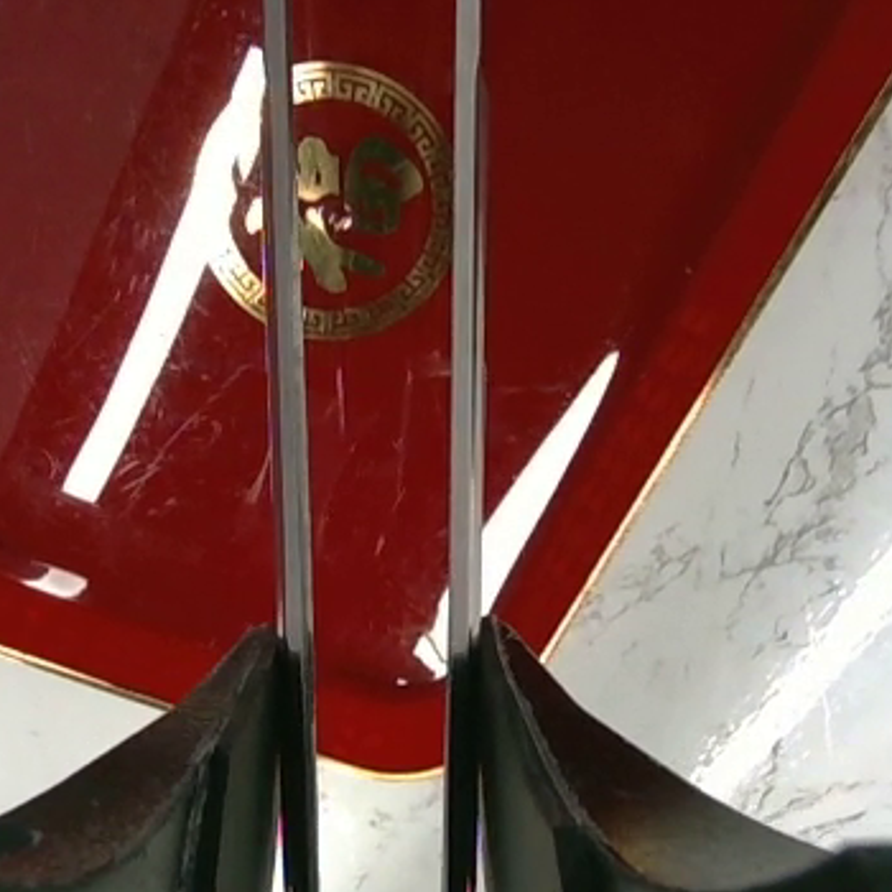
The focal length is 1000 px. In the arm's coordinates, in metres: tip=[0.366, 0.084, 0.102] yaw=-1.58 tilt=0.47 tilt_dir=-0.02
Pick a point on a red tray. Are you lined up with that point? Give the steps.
Red tray: at (67, 289)
Spot straight below the gripper: (379, 453)
Error right in the image ≈ -0.066 m
Error up in the image ≈ 0.038 m
Image right, in the arm's axes = (cos(yaw), sin(yaw)) = (cos(-1.58), sin(-1.58)) = (-0.009, -1.000)
Image up, in the arm's axes = (-sin(yaw), cos(yaw)) = (1.000, -0.009)
Move = error right × image right + error up × image up = -0.066 × (-0.009, -1.000) + 0.038 × (1.000, -0.009) = (0.039, 0.066) m
New position = tip + move = (0.366, 0.084) + (0.039, 0.066) = (0.405, 0.150) m
Length of the move = √(0.039² + 0.066²) = 0.077 m
Lined up (within 0.02 m)? 0.077 ≥ 0.02, so no
